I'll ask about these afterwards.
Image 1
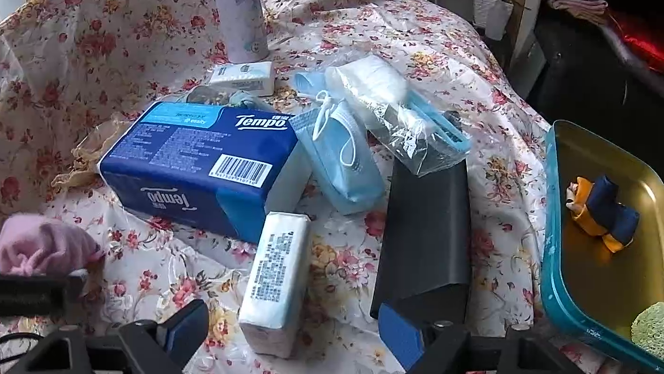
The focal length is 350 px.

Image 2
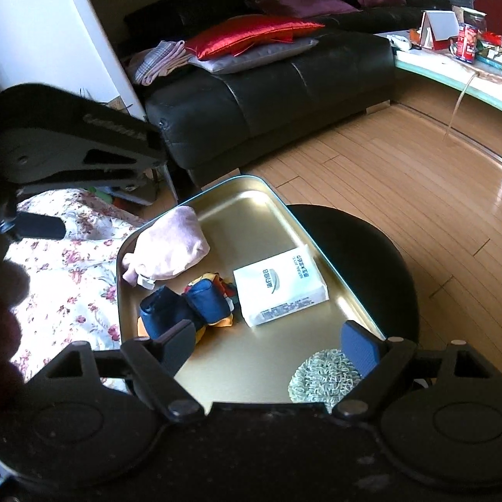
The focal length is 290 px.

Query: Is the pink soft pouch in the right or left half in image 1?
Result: left
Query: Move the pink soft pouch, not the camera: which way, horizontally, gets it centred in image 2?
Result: right
